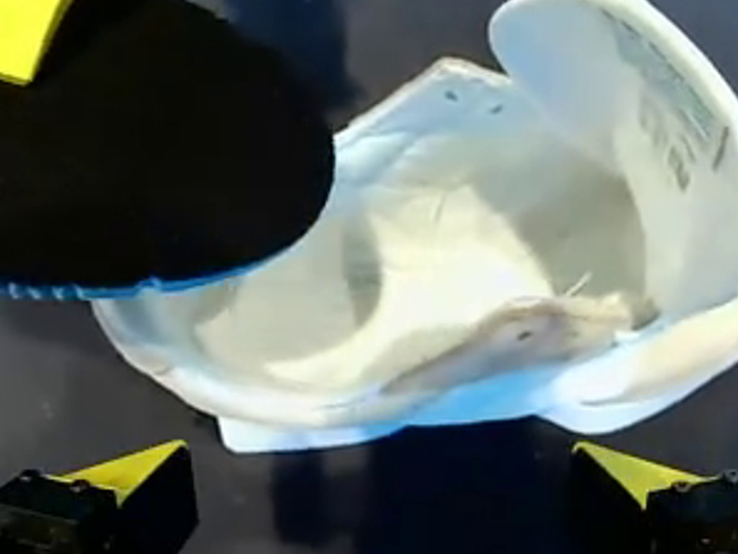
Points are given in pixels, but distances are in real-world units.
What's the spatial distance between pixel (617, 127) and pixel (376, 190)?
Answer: 84 mm
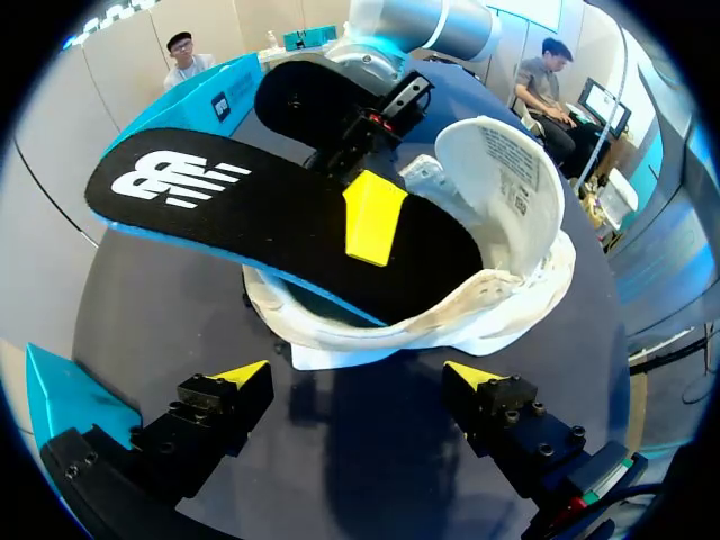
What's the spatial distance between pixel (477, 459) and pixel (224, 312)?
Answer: 278 mm
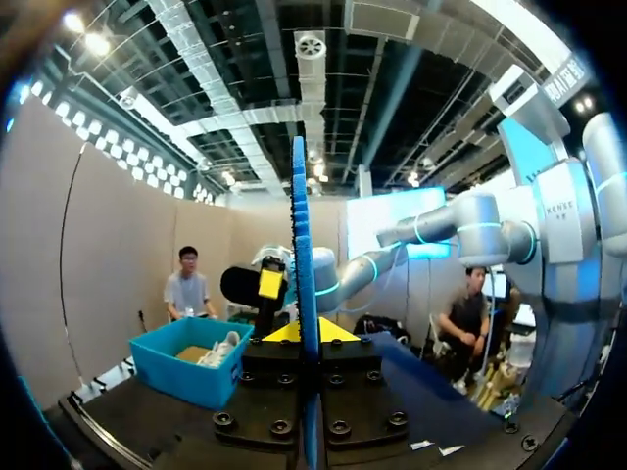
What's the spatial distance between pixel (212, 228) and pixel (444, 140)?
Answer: 5892 mm
